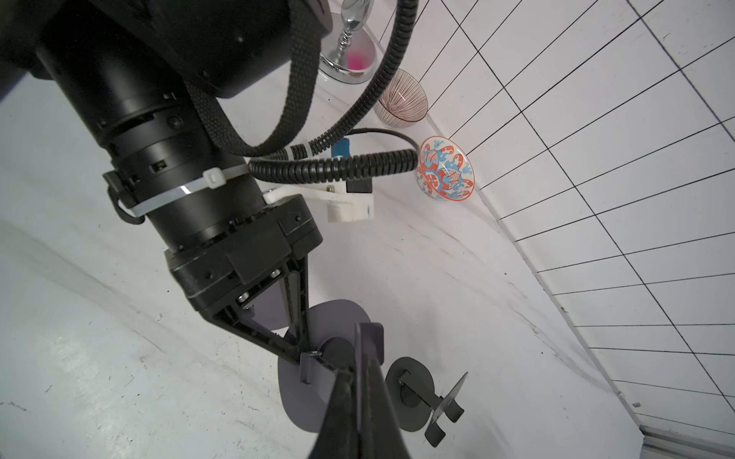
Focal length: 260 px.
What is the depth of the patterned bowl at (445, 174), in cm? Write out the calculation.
Physical span ~ 10.9 cm
Opposite edges: (440, 200), (452, 141)
Apparent span = sqrt((452 - 440)**2 + (200 - 141)**2) = 60 px
Distance = focal length * physical span / apparent span = 260 * 10.9 / 60 = 47.2 cm
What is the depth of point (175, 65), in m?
0.099
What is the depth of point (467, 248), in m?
0.492
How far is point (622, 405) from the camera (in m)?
0.534
